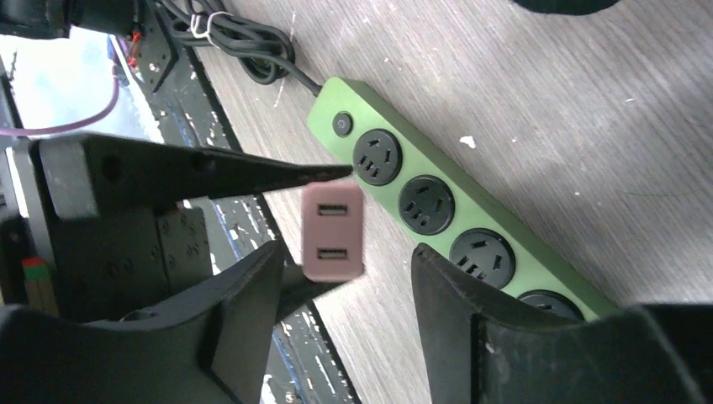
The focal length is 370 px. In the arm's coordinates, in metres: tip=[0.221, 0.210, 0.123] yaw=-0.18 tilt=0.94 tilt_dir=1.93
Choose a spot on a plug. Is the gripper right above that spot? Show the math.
Plug: at (333, 199)
Spot straight below the gripper: (344, 250)
Error right in the image ~ -0.005 m
Error up in the image ~ 0.020 m
Image right, in the arm's axes = (cos(yaw), sin(yaw)) = (cos(-0.18), sin(-0.18)) = (0.984, -0.179)
Image up, in the arm's axes = (-sin(yaw), cos(yaw)) = (0.179, 0.984)
Move = error right * image right + error up * image up = -0.005 * (0.984, -0.179) + 0.020 * (0.179, 0.984) = (-0.001, 0.021) m
New position = tip + move = (0.221, 0.210) + (-0.001, 0.021) = (0.220, 0.231) m
Length of the move = sqrt((-0.001)**2 + 0.021**2) = 0.021 m
Lined up (within 0.02 m)? 0.021 >= 0.02, so no
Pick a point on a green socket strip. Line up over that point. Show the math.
Green socket strip: at (352, 114)
Spot straight below the gripper: (344, 250)
Error right in the image ~ -0.055 m (measured parallel to the ground, though from here the point appears right of the landing spot)
Error up in the image ~ 0.069 m
Image right, in the arm's axes = (cos(yaw), sin(yaw)) = (cos(-0.18), sin(-0.18)) = (0.984, -0.179)
Image up, in the arm's axes = (-sin(yaw), cos(yaw)) = (0.179, 0.984)
Move = error right * image right + error up * image up = -0.055 * (0.984, -0.179) + 0.069 * (0.179, 0.984) = (-0.042, 0.078) m
New position = tip + move = (0.221, 0.210) + (-0.042, 0.078) = (0.179, 0.288) m
Length of the move = sqrt((-0.042)**2 + 0.078**2) = 0.089 m
Lined up already (within 0.02 m)? 0.089 >= 0.02, so no
